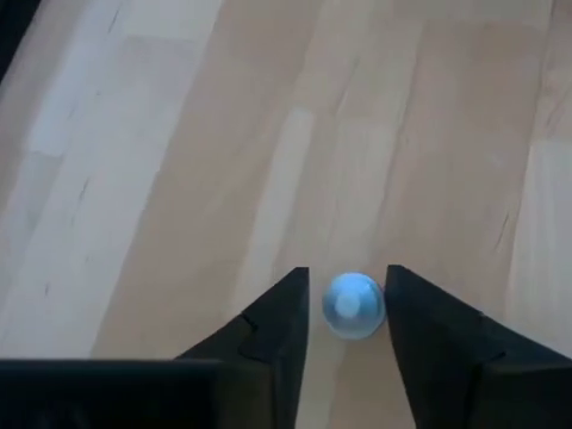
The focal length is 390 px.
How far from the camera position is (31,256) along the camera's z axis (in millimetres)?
168

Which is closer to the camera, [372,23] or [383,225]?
[383,225]

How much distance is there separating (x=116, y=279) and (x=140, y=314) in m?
0.02

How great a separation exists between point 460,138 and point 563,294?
64mm

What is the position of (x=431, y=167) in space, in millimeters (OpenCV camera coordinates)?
(55, -18, 140)

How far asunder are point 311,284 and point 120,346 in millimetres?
76

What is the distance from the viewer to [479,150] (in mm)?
137

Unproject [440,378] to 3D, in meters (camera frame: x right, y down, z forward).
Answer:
(0.034, 0.036, 0.081)

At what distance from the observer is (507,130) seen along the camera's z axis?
0.449ft

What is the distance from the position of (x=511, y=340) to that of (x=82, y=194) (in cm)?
16.8

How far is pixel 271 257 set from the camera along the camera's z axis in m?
0.14

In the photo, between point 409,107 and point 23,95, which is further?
point 23,95

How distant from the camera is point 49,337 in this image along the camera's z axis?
0.511 feet

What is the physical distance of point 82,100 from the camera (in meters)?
0.18

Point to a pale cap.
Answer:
[350, 303]

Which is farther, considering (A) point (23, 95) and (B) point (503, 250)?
(A) point (23, 95)

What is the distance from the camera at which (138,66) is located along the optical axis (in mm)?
184

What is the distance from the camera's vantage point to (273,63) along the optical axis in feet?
0.55
